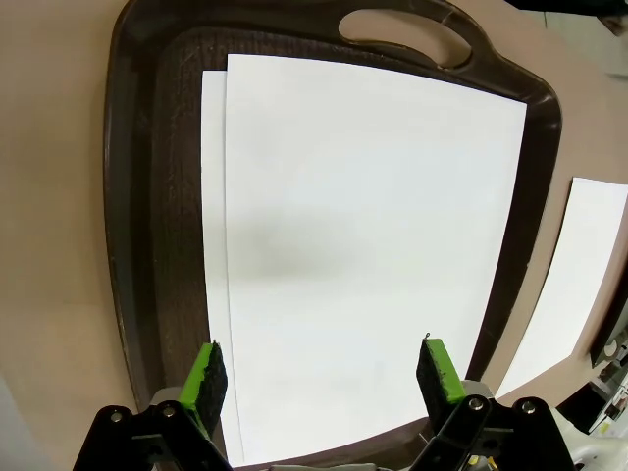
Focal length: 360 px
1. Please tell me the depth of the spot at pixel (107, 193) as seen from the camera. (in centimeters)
About 13.4 centimeters.
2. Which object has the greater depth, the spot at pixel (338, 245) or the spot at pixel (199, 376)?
The spot at pixel (338, 245).
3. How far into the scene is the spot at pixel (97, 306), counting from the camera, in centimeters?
About 17.3 centimeters.
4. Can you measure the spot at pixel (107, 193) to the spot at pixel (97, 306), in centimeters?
About 7.8 centimeters.
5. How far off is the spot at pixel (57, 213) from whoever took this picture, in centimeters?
About 14.8 centimeters.
